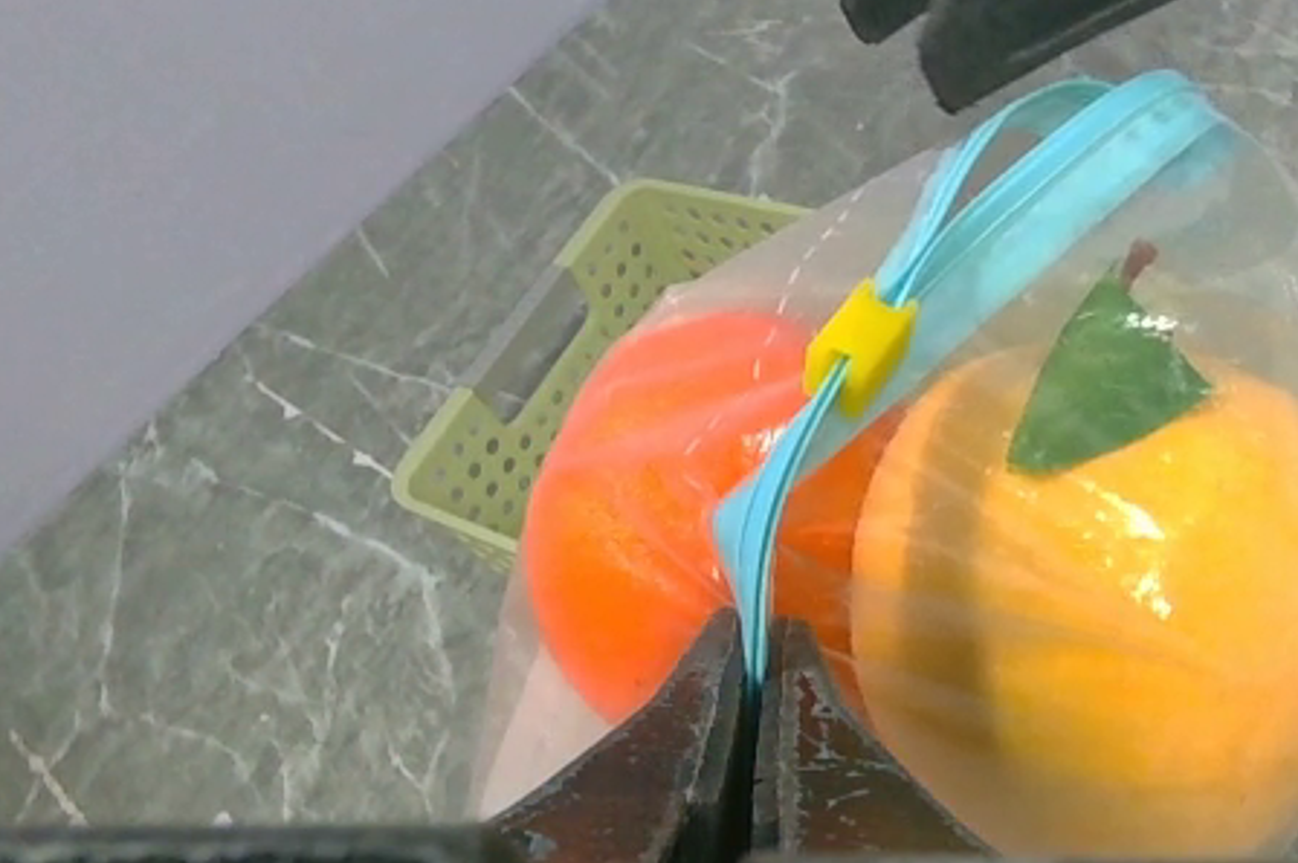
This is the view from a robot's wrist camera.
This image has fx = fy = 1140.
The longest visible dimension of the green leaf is 2.6cm.
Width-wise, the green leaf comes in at 1.7cm.
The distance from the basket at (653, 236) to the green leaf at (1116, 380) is 47.7cm.
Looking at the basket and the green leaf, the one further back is the basket.
